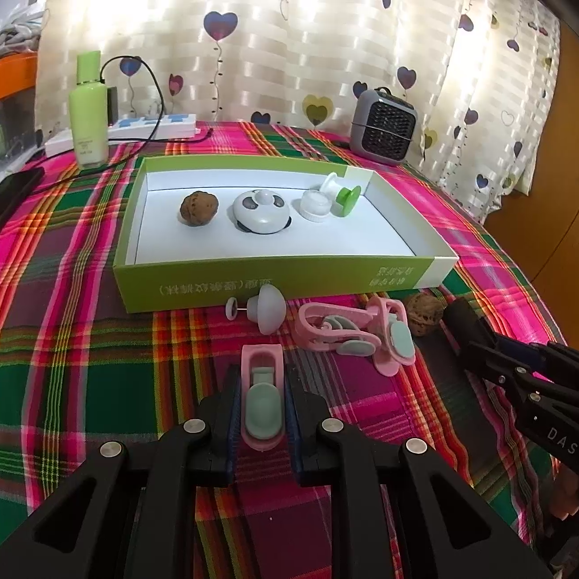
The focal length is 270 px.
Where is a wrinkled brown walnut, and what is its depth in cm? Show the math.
Position in the image: (200, 205)
Endpoints: (190, 225), (206, 192)
Size in pixels = sqrt((206 - 190)**2 + (225 - 192)**2) = 37 px
Real size ~ 2.7 cm
Distance = focal length * real size / size in pixels = 270 * 2.7 / 37 = 19.7 cm
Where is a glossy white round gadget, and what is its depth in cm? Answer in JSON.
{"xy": [260, 209], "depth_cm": 19.5}
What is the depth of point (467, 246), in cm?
27.5
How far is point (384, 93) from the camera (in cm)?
32.6
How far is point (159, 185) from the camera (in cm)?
22.3
